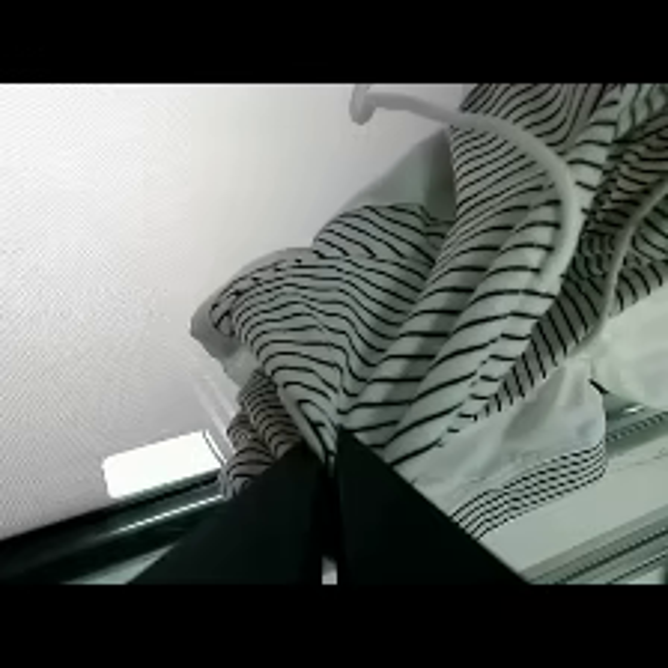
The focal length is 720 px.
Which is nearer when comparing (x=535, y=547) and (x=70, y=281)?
(x=70, y=281)

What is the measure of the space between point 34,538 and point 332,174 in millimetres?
214

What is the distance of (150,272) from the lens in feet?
1.006

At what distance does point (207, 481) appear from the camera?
1.143 ft

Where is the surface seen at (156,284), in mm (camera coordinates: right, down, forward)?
(-67, -26, 308)

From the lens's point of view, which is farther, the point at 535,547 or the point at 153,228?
the point at 535,547

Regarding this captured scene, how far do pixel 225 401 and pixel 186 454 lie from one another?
3.1 centimetres

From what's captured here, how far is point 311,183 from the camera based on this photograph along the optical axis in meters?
0.327

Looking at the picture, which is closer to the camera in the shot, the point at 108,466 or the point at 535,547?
the point at 108,466

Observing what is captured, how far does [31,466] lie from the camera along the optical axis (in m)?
0.313

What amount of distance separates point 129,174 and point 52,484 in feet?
0.458

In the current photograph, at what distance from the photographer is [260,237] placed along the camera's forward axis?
1.051 ft

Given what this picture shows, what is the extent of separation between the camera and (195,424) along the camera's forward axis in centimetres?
33.3

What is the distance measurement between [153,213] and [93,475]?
0.394ft

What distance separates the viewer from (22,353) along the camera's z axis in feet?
0.982

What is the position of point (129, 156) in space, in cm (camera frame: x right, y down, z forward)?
(-7.6, -7.8, 29.7)

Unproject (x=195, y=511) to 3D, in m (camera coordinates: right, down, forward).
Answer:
(-0.056, 0.080, 0.345)

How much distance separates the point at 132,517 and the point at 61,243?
0.133 metres

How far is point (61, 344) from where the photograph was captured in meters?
0.303

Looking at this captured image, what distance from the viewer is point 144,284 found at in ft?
1.006

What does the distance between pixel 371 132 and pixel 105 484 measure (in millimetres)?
204
